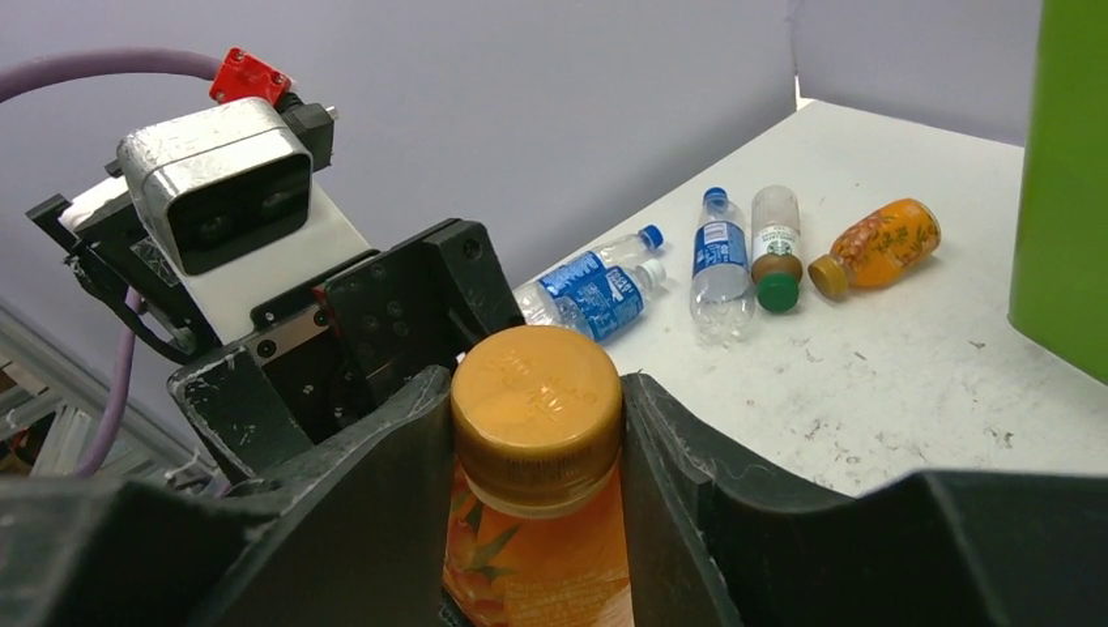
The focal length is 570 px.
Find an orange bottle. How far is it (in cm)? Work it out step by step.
Position in the image: (894, 235)
Opposite edges: (856, 223), (893, 280)
Span in the image = √((893 - 856)² + (280 - 223)²) = 68 px
Physical span ≈ 6.7 cm
Depth = focal length · physical span / span in the image = 570 · 6.7 / 68 = 56.2 cm
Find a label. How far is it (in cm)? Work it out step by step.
Position in the image: (721, 242)
Opposite edges: (694, 250), (744, 242)
Span in the image = √((744 - 694)² + (250 - 242)²) = 51 px
Physical span ≈ 5.5 cm
Depth = focal length · physical span / span in the image = 570 · 5.5 / 51 = 61.5 cm
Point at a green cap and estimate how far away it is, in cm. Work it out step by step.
Position in the image: (779, 288)
Opposite edges: (757, 292), (798, 292)
Span in the image = 798 - 757 = 41 px
Physical span ≈ 4.0 cm
Depth = focal length · physical span / span in the image = 570 · 4.0 / 41 = 55.6 cm
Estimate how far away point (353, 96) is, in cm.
63.2
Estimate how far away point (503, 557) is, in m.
0.133
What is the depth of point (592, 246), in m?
0.806
